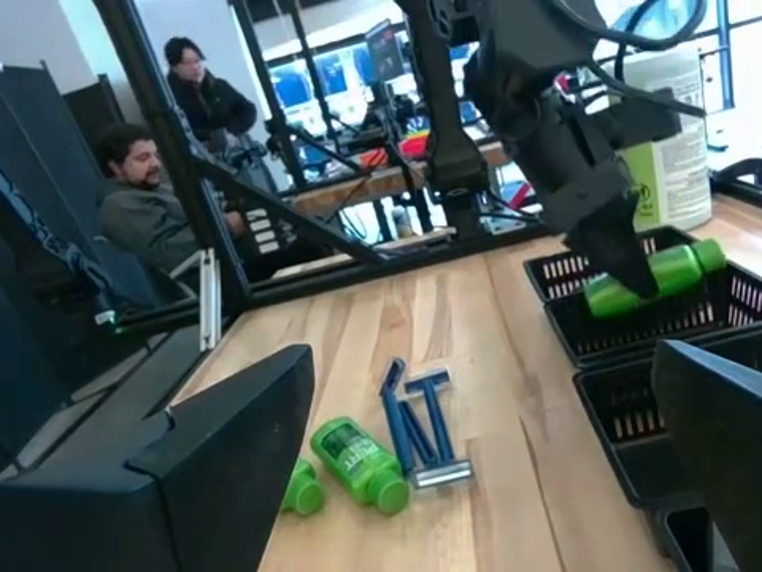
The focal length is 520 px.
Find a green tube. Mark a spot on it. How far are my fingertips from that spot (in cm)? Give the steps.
Where the fingertips would meet: pixel (497, 373), depth ~ 10.9 cm
Green tube: pixel (365, 469), depth ~ 33.4 cm
Forward = object depth - fingertip depth = 33.4 - 10.9 = 22.5 cm
Right of the fingertips ~ -6.3 cm
Down from the fingertips ~ 10.0 cm
Straight-line distance = sqrt(forward**2 + right**2 + down**2) = sqrt(22.5**2 + (-6.3)**2 + 10.0**2) = 25.4 cm
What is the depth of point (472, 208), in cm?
75.1
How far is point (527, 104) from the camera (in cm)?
34.7
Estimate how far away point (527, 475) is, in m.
0.328
